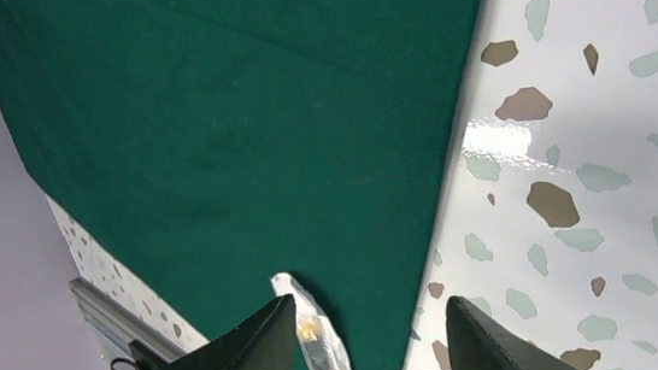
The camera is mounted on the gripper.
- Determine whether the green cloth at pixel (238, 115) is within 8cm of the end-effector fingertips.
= No
